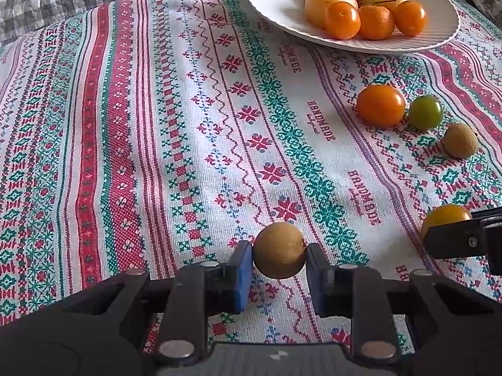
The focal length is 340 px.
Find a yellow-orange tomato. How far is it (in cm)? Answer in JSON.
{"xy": [381, 105], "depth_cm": 23.1}
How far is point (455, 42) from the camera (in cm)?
30.6
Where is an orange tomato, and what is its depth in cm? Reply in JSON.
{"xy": [340, 18], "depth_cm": 25.0}
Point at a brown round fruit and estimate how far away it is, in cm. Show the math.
Pixel: (279, 258)
Endpoints: (278, 222), (278, 279)
Size in pixels = 279 - 222 = 57 px
True size ≈ 2.6 cm
Distance from the camera = focal length × true size / size in pixels = 340 × 2.6 / 57 = 15.5 cm
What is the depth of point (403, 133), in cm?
24.1
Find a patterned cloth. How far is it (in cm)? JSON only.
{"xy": [151, 128], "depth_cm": 22.8}
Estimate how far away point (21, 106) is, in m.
0.252
